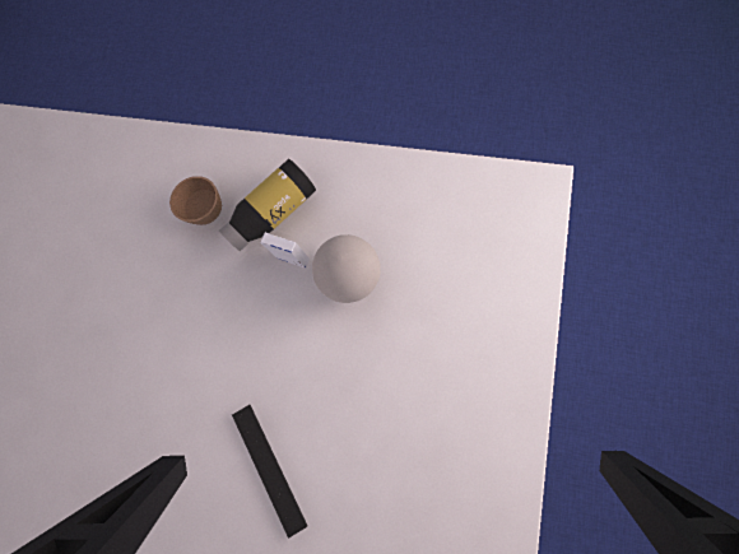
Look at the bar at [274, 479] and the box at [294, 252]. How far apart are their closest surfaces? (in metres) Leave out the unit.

0.15

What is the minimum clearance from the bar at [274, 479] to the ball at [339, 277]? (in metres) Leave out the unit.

0.13

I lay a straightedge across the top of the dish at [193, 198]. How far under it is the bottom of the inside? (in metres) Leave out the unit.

0.02

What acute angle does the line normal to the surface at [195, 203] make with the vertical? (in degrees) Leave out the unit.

1

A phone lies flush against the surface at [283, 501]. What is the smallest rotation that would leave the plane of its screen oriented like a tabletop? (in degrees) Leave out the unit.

0

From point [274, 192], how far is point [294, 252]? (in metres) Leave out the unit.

0.07

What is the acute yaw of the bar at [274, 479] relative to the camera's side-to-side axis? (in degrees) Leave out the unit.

60

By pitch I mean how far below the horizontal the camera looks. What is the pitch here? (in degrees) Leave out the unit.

72

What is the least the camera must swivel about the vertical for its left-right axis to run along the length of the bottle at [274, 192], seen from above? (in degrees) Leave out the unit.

44

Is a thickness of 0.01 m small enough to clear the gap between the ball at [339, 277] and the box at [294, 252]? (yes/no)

yes

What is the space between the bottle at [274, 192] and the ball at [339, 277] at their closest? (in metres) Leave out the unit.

0.06

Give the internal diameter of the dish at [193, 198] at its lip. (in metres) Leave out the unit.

0.05

